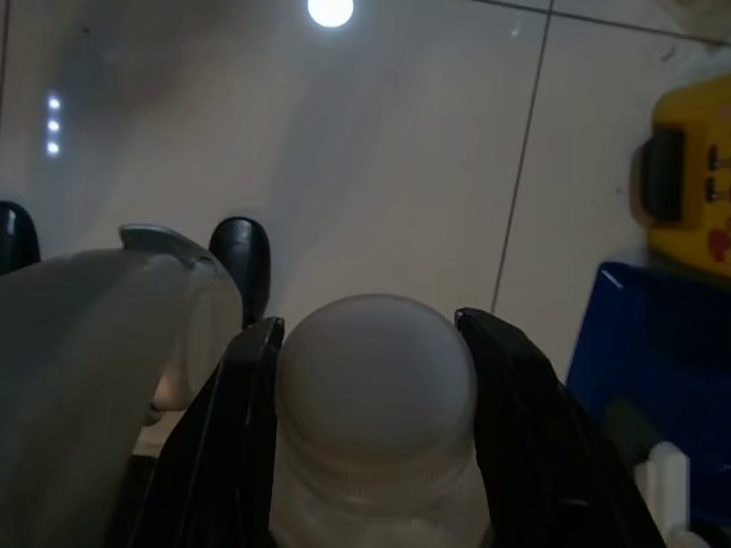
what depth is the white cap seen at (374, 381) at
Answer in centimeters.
~8.9 centimeters

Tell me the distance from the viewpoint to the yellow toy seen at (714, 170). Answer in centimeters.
~51.9 centimeters

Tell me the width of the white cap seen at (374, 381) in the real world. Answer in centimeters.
~3.1 centimeters

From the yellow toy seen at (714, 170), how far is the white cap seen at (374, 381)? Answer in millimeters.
~560 millimeters

